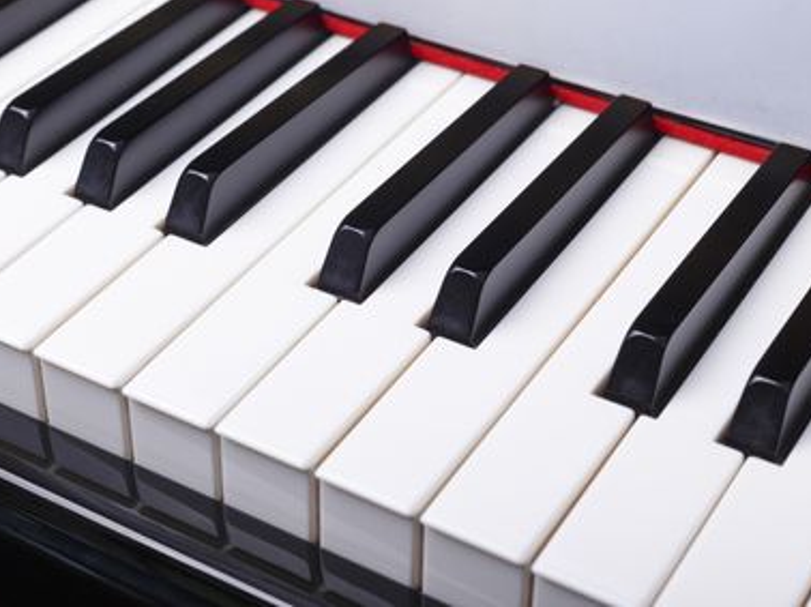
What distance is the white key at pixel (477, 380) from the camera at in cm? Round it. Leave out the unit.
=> 59
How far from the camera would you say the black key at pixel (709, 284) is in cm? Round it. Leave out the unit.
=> 60
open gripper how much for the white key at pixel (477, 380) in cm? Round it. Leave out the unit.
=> 2
